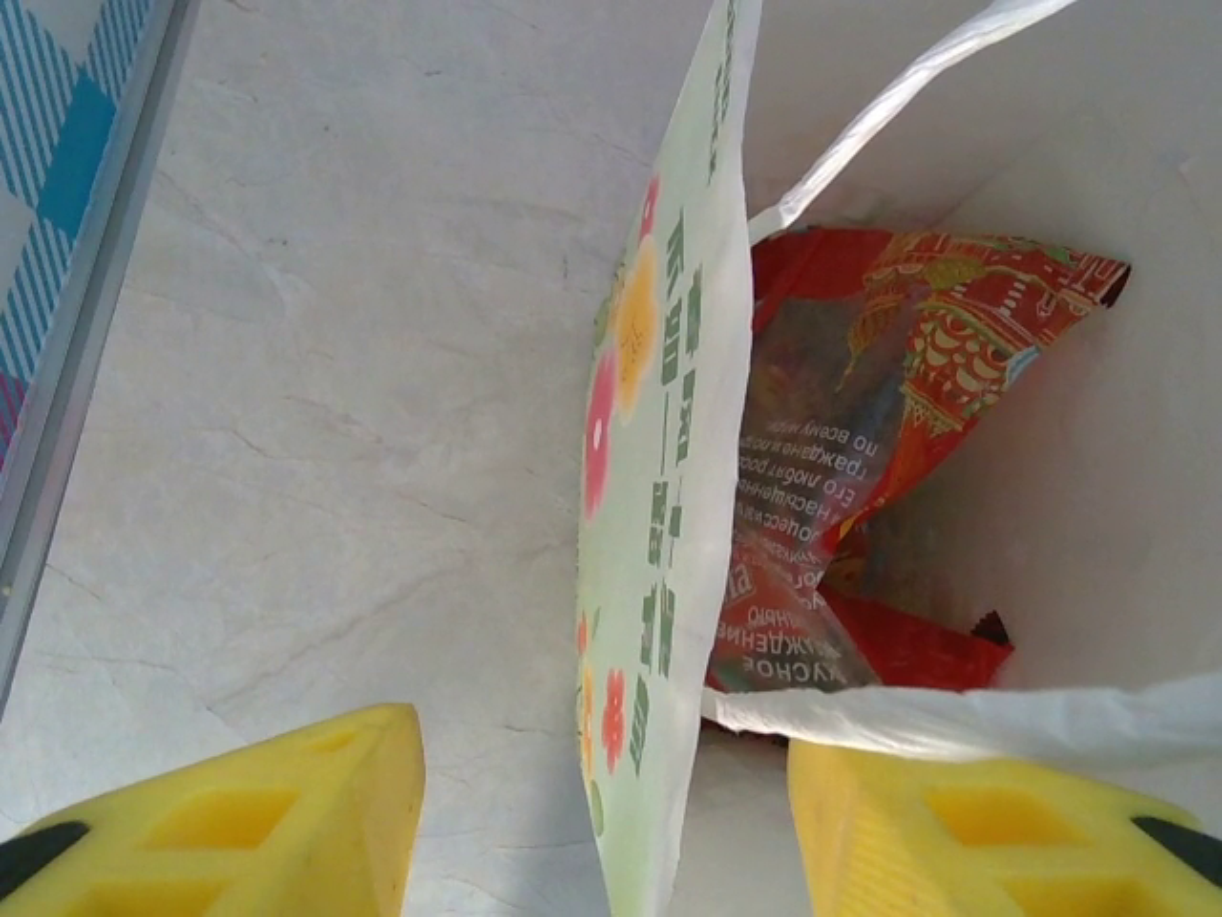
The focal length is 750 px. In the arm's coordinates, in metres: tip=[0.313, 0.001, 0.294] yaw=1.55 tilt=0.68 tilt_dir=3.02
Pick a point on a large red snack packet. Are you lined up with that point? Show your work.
Large red snack packet: at (860, 421)
Spot straight below the gripper: (559, 657)
Error right in the image ≈ 0.086 m
Error up in the image ≈ 0.073 m
Image right, in the arm's axes = (cos(yaw), sin(yaw)) = (cos(1.55), sin(1.55)) = (0.021, 1.000)
Image up, in the arm's axes = (-sin(yaw), cos(yaw)) = (-1.000, 0.021)
Move = error right * image right + error up * image up = 0.086 * (0.021, 1.000) + 0.073 * (-1.000, 0.021) = (-0.071, 0.088) m
Goal = tip + move = (0.313, 0.001) + (-0.071, 0.088) = (0.242, 0.089) m
Length of the move = sqrt((-0.071)^2 + 0.088^2) = 0.113 m
Lined up (within 0.02 m)? 0.113 >= 0.02, so no
